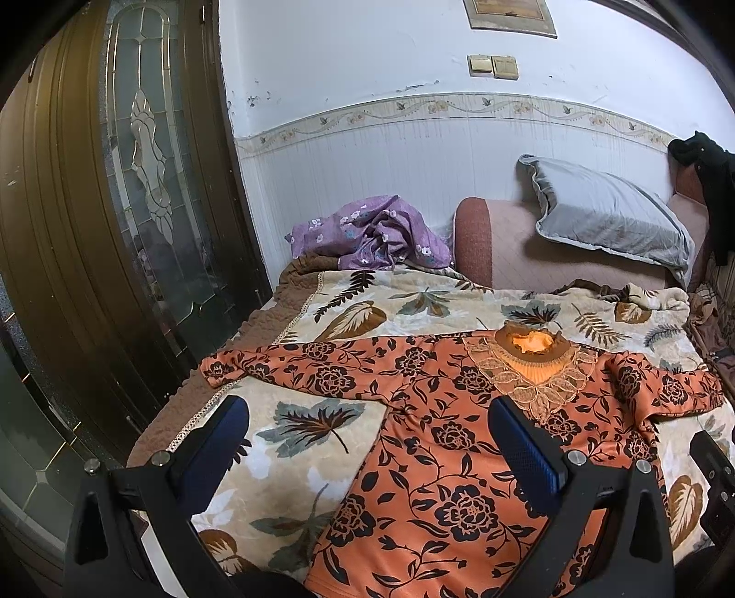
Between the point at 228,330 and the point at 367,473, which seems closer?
the point at 367,473

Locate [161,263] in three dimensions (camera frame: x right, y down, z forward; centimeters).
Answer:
(-67.9, -17.5, 74.4)

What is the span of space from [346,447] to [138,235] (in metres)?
0.85

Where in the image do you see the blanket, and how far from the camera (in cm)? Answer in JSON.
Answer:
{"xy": [414, 304], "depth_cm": 66.3}

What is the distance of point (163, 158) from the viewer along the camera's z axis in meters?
0.65

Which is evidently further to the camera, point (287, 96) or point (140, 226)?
point (287, 96)

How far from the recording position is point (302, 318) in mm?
690

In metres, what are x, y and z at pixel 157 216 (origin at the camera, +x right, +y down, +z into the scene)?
(-0.685, -0.327, 0.696)

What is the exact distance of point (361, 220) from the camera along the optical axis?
0.73 m

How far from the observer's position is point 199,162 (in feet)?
2.63

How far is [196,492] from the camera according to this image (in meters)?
0.06

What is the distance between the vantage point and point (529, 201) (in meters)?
0.81

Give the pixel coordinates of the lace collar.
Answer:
(533,364)

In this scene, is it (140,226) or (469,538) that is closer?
(469,538)

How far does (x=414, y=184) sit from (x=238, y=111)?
82.6 centimetres

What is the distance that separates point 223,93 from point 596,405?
1514 millimetres

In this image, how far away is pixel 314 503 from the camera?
0.977 feet

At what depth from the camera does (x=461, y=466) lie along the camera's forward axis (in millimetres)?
312

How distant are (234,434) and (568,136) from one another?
1135 mm
